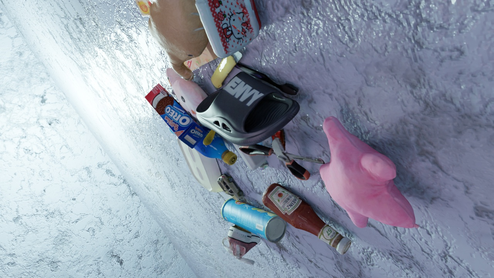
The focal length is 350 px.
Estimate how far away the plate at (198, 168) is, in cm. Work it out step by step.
Edges: (178, 139), (222, 191)
True size across the view ~ 20.5 cm
Apparent size = sqrt((222 - 178)**2 + (191 - 139)**2) = 68 px
Distance from the camera = focal length * true size / apparent size = 350 * 20.5 / 68 = 105.5 cm
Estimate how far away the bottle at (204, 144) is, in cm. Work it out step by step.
Edges: (186, 130), (236, 160)
True size across the view ~ 14.6 cm
Apparent size = sqrt((236 - 186)**2 + (160 - 130)**2) = 58 px
Distance from the camera = focal length * true size / apparent size = 350 * 14.6 / 58 = 88.1 cm
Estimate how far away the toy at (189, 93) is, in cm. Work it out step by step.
Edges: (166, 68), (201, 101)
True size across the view ~ 11.0 cm
Apparent size = sqrt((201 - 166)**2 + (101 - 68)**2) = 48 px
Distance from the camera = focal length * true size / apparent size = 350 * 11.0 / 48 = 80.2 cm
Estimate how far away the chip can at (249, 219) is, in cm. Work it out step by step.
Edges: (221, 206), (285, 232)
True size across the view ~ 18.7 cm
Apparent size = sqrt((285 - 221)**2 + (232 - 206)**2) = 69 px
Distance from the camera = focal length * true size / apparent size = 350 * 18.7 / 69 = 94.9 cm
